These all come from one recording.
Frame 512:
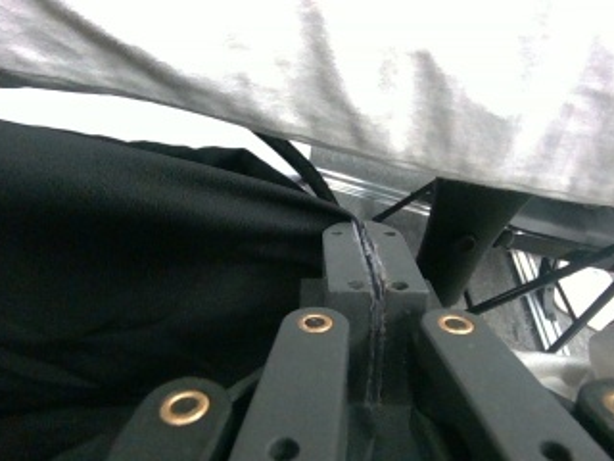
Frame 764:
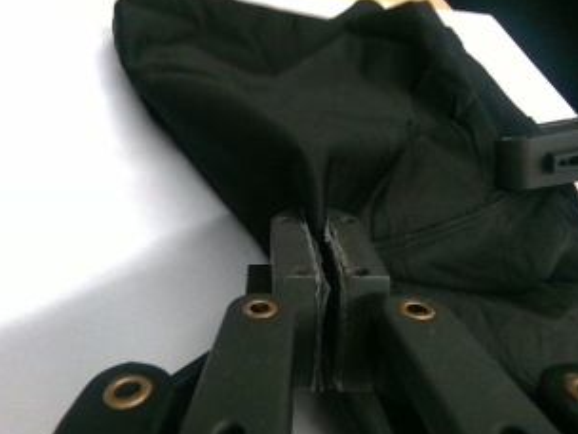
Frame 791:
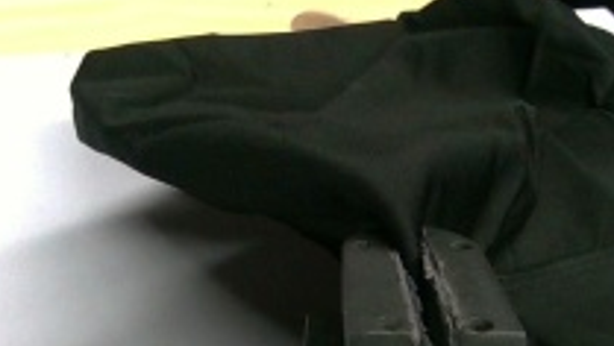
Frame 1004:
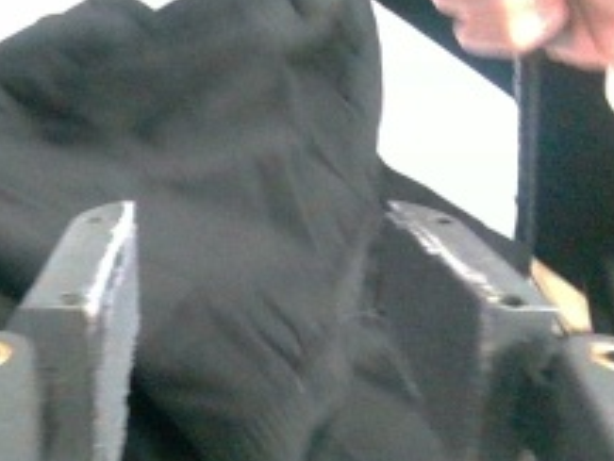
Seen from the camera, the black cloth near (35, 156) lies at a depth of 18.4 centimetres.
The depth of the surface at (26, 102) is 19.6 centimetres.
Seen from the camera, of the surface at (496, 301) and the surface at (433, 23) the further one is the surface at (433, 23).
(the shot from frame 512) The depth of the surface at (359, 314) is 8.6 centimetres.
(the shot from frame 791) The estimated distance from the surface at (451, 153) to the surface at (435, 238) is 4.1 centimetres.
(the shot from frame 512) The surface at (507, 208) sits 38.3 centimetres from the camera.
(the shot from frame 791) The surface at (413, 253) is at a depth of 11.0 centimetres.
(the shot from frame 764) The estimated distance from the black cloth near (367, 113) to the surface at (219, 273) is 10.3 centimetres.
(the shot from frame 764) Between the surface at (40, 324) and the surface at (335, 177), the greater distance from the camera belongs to the surface at (335, 177).
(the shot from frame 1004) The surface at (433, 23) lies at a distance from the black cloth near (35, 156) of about 34.8 centimetres.
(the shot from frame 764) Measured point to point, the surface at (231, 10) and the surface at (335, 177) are 9.3 centimetres apart.
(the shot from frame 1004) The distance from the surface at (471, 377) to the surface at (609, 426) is 2.1 centimetres.
